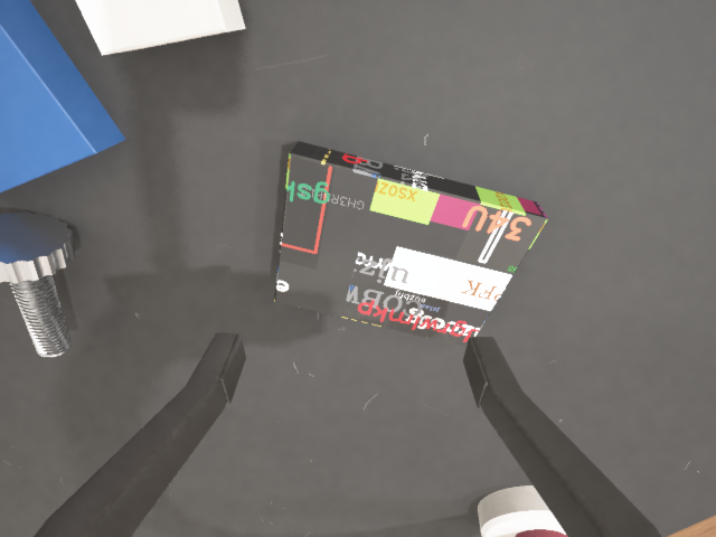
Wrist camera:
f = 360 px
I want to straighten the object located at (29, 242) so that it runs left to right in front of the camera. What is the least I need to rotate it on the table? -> 73°
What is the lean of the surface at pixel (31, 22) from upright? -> 0°
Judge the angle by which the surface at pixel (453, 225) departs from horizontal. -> 0°
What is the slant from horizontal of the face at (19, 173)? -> 0°
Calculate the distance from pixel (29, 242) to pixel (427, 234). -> 17.2 cm
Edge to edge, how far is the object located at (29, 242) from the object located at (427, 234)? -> 9.6 cm
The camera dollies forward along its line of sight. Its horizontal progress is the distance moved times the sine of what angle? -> 37°
